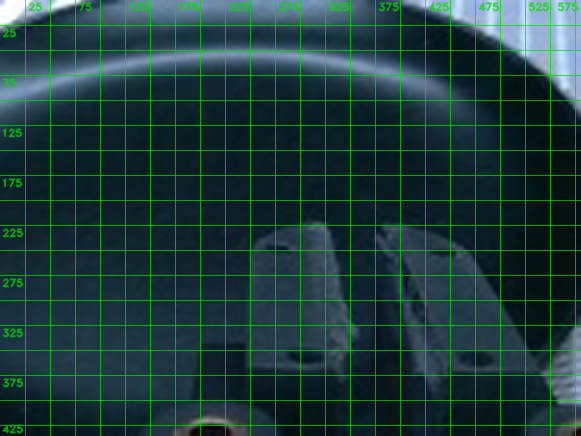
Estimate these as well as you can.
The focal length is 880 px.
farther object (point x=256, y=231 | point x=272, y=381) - point x=256, y=231
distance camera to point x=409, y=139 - 261mm
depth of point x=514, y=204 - 230mm
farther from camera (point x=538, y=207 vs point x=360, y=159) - point x=360, y=159
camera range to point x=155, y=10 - 304mm
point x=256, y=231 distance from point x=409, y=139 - 57mm
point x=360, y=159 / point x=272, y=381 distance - 183mm
